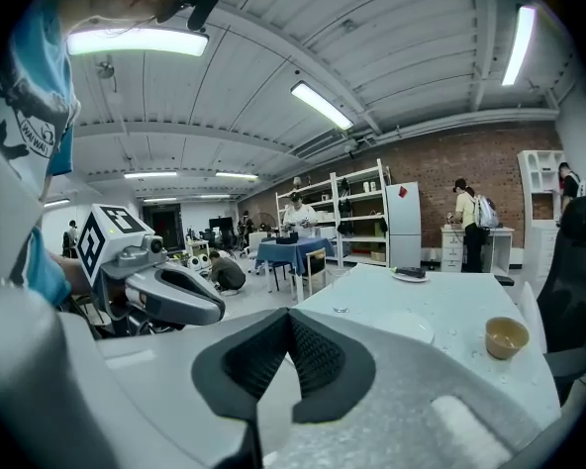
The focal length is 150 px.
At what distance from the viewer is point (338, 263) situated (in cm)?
316.0

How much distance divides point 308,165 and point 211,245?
14.628ft

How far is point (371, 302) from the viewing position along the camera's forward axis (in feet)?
1.502

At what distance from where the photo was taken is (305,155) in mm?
3332

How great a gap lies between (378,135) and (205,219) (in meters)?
6.239

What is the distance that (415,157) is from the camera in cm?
225.3

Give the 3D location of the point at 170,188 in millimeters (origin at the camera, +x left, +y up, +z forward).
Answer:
(4511, 1722, 4455)

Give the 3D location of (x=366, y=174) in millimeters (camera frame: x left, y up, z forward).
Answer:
(-1436, 1163, 2639)

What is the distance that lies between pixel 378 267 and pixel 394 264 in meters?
2.088

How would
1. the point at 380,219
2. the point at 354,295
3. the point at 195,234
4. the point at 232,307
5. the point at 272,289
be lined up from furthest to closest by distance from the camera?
the point at 195,234, the point at 380,219, the point at 272,289, the point at 232,307, the point at 354,295

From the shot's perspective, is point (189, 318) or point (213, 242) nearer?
point (189, 318)

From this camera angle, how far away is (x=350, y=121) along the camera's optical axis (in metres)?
1.897

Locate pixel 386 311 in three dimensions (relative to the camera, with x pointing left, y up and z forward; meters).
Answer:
(-0.291, -0.236, 0.391)

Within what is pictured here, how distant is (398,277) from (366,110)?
254.4 centimetres

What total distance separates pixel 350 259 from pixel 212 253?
8.668ft

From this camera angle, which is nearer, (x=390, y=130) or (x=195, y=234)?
(x=390, y=130)

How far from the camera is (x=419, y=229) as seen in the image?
197.6 cm

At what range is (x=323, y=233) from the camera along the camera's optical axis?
3.275 m

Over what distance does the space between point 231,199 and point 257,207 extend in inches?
46.09

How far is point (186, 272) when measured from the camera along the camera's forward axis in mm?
165

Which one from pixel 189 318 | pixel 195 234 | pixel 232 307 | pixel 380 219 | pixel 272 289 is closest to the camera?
pixel 189 318

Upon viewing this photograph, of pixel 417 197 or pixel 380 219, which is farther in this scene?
pixel 380 219

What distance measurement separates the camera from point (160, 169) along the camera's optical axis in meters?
3.004
